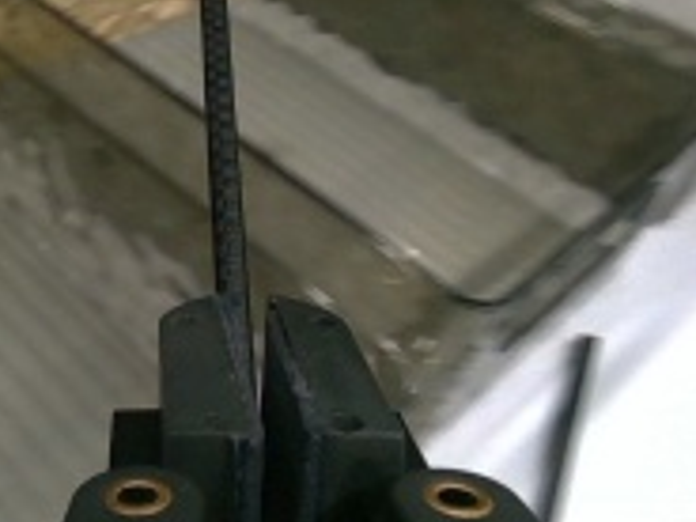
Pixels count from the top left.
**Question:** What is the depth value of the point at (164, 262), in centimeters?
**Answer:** roughly 23.5 centimeters

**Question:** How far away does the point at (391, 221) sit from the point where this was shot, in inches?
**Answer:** roughly 13.6 inches

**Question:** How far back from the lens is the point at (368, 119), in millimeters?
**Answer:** roughly 391 millimeters

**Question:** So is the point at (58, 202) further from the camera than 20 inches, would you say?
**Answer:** no

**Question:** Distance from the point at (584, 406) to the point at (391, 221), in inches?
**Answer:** roughly 4.0 inches

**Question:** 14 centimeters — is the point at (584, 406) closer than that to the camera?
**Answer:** no

